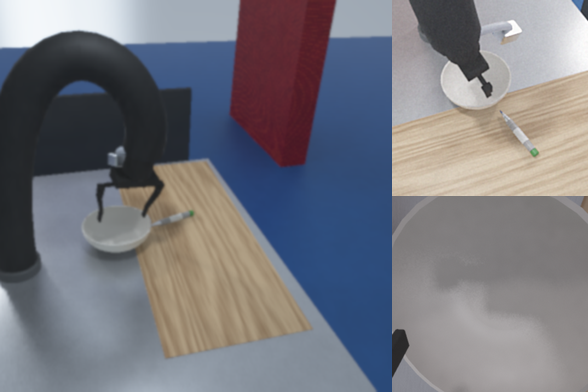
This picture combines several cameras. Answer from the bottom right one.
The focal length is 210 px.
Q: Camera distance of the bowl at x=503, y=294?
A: 16.0 centimeters.
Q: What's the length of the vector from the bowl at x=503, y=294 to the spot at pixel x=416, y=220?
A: 7.8 centimeters.
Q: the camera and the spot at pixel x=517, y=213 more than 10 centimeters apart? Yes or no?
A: Yes.
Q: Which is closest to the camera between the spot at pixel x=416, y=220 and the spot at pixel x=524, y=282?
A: The spot at pixel x=416, y=220.
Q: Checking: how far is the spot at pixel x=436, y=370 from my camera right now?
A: 15.8 centimeters.
